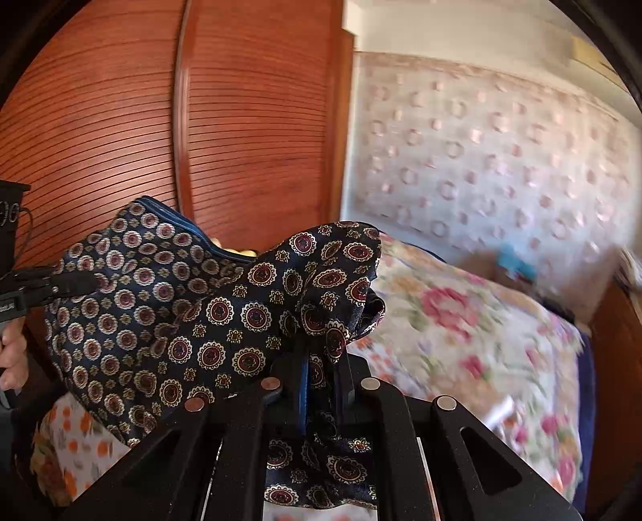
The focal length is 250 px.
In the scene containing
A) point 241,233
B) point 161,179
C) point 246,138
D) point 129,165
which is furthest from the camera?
point 241,233

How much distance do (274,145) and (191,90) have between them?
1.439 feet

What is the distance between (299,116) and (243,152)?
33.3 centimetres

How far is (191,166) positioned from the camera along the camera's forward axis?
0.695m

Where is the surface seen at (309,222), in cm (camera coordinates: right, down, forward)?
(-5.4, -27.9, 130.4)

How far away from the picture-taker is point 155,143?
1.850 feet

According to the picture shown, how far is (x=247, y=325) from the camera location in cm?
13.4

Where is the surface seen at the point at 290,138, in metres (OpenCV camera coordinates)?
(-0.128, -0.598, 0.977)

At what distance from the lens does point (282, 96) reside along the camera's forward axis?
834 millimetres

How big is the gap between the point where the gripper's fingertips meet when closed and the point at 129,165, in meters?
0.771

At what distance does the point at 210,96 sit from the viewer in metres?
0.618

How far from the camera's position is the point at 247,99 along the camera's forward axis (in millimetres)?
730

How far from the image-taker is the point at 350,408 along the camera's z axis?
6.8 centimetres

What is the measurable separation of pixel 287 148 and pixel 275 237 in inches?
16.23

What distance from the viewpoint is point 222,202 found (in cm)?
85.8

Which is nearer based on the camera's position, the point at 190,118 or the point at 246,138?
the point at 190,118

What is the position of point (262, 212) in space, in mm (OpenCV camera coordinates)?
(-246, -270, 1030)

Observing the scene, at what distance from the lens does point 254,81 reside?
70.5 cm

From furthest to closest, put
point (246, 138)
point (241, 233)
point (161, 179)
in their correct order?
point (241, 233) → point (246, 138) → point (161, 179)

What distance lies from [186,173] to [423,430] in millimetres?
868

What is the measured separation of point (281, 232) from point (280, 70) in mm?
748

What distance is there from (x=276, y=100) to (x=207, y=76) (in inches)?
12.80

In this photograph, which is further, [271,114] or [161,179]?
[271,114]

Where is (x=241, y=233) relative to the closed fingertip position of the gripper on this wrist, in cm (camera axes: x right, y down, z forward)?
(-32.1, -20.9, 85.8)

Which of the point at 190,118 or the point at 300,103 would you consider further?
the point at 300,103
